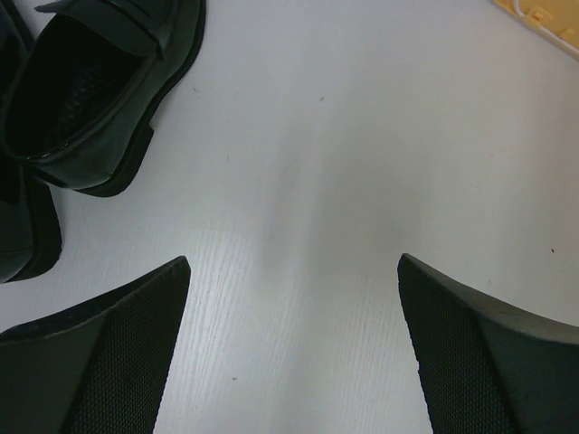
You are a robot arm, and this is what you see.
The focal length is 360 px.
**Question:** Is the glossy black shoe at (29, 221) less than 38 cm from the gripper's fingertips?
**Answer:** yes

